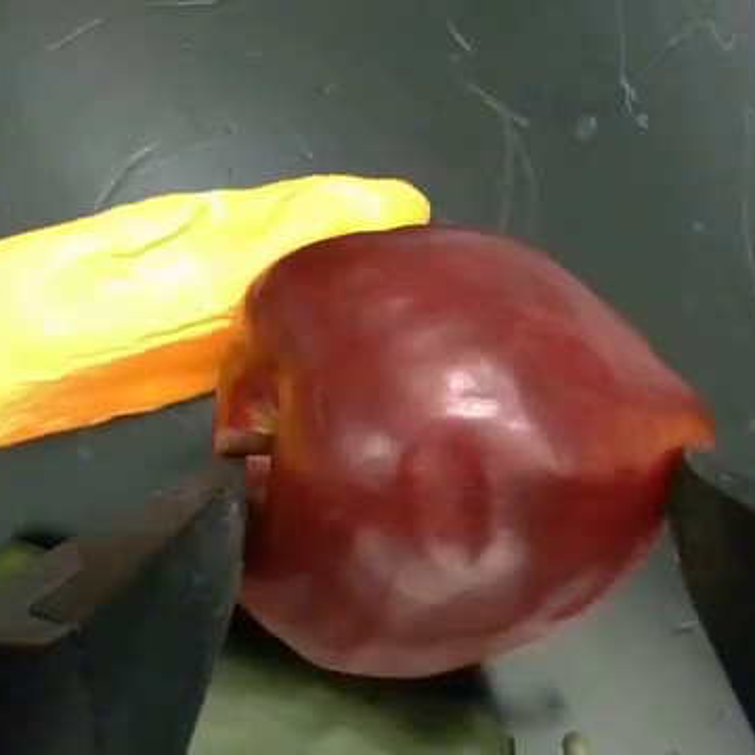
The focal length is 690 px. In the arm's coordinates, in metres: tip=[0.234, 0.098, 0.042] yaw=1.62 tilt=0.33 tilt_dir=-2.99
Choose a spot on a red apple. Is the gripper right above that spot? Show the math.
Red apple: pixel (456, 454)
Where the gripper would land: (474, 489)
Offset right in the picture ≈ -0.003 m
Offset up in the picture ≈ 0.008 m
Picture right, in the arm's axes = (cos(yaw), sin(yaw)) = (cos(1.62), sin(1.62)) = (-0.049, 0.999)
Picture up, in the arm's axes = (-sin(yaw), cos(yaw)) = (-0.999, -0.049)
Move = offset right * picture right + offset up * picture up = -0.003 * (-0.049, 0.999) + 0.008 * (-0.999, -0.049) = (-0.008, -0.003) m
Goal = tip + move = (0.234, 0.098) + (-0.008, -0.003) = (0.226, 0.095) m
Length of the move = sqrt((-0.008)^2 + (-0.003)^2) = 0.009 m
Lined up (within 0.02 m)? 0.009 < 0.02, so yes
